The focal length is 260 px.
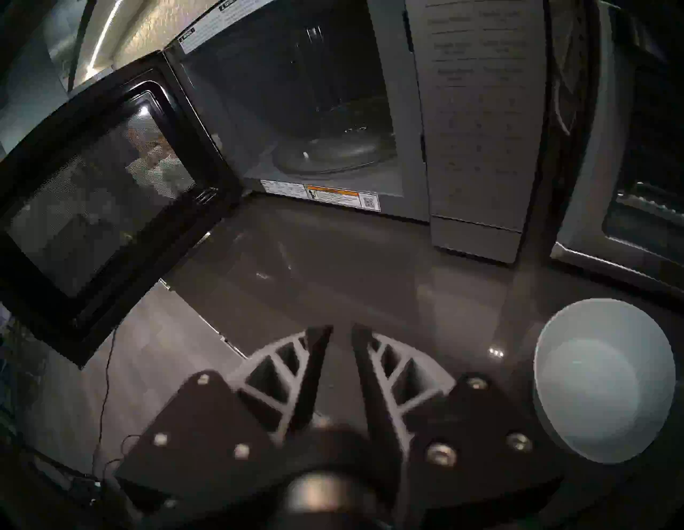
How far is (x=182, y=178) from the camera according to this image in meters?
0.425

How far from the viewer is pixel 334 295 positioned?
293 millimetres

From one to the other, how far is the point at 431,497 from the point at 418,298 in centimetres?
22.7

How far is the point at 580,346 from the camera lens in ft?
0.574

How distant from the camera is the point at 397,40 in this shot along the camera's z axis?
185 mm

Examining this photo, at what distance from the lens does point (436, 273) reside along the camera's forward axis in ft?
0.896

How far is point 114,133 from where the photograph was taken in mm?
319

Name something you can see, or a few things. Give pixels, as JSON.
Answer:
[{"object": "small plain white round bowl", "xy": [603, 381]}]

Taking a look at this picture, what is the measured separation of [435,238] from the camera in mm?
272

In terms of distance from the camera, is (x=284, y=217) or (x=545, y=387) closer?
(x=545, y=387)

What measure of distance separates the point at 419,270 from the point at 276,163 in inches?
12.88

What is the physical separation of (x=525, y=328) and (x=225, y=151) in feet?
1.734

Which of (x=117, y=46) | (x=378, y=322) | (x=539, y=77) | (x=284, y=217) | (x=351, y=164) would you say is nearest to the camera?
(x=539, y=77)

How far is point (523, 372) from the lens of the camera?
185 mm

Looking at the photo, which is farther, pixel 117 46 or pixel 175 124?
pixel 117 46

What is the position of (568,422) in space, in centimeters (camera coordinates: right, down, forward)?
(16.6, 11.7, 14.6)

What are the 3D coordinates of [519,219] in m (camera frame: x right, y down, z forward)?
(0.148, -0.032, 0.199)

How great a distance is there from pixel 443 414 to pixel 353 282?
23.6 centimetres
